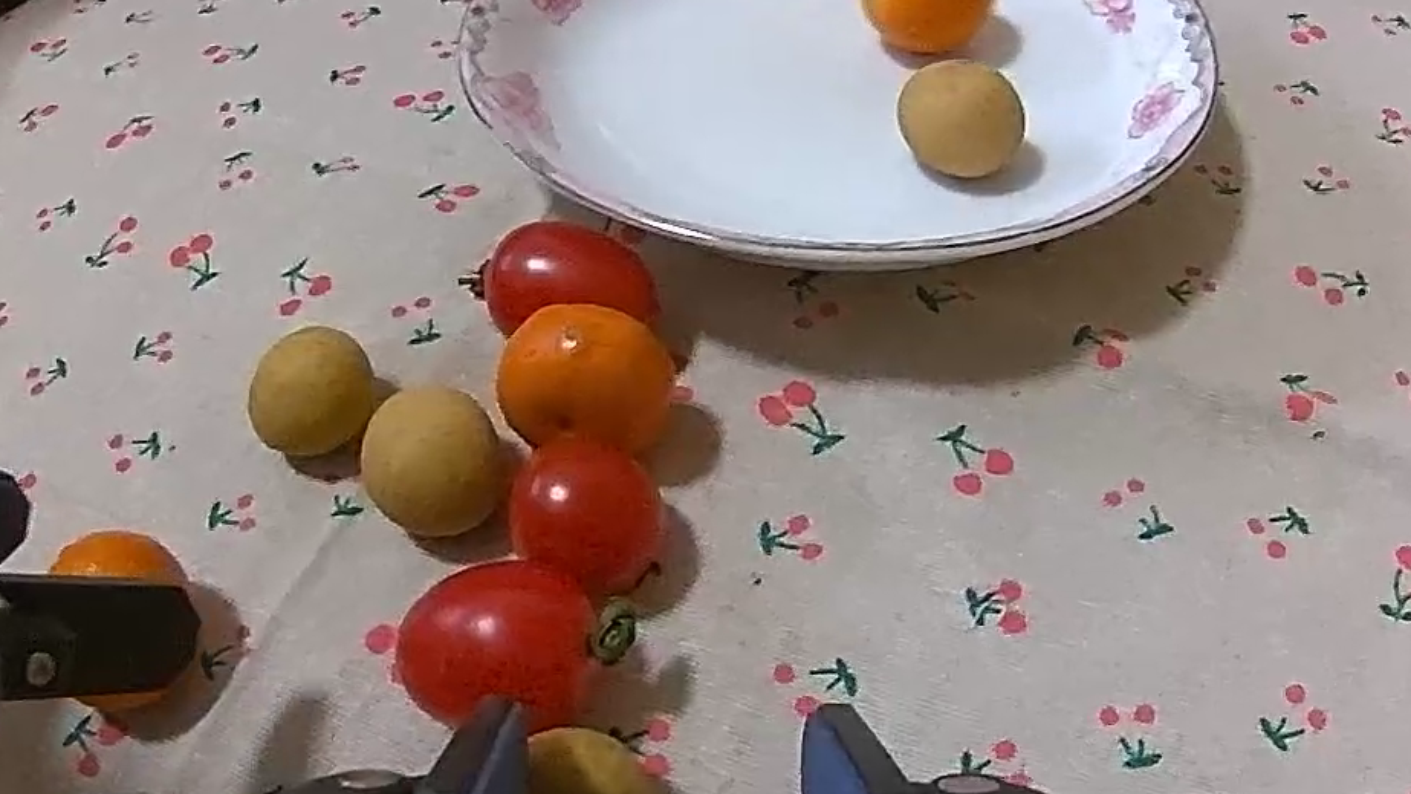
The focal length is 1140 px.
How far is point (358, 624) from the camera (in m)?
0.213
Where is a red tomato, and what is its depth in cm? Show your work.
Position in the image: (543, 259)
Endpoints: (484, 280), (647, 269)
Size in the image = sqrt((647 - 484)^2 + (280 - 269)^2) = 163 px
True size: about 3.4 cm
Distance = focal length * true size / size in the image = 1140 * 3.4 / 163 = 23.8 cm
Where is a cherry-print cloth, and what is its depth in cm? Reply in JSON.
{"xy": [1376, 487], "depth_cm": 20.4}
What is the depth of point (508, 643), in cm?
18.0
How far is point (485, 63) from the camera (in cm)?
26.0
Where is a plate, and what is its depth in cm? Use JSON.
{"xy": [670, 46], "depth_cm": 29.4}
